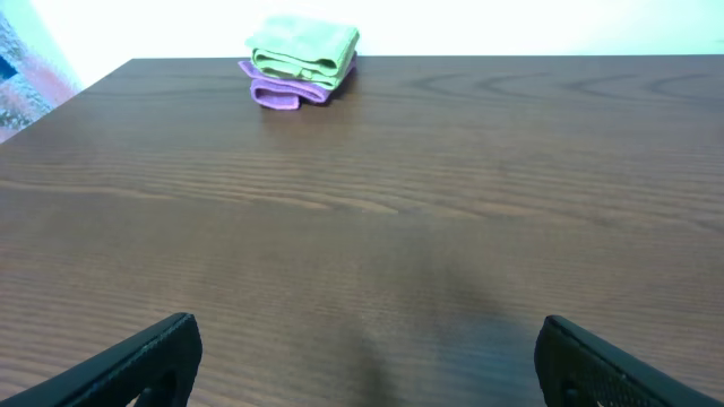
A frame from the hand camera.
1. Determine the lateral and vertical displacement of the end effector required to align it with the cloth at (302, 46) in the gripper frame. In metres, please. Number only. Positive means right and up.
[-0.077, 0.048]
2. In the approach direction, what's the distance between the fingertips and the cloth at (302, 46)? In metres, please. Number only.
0.423
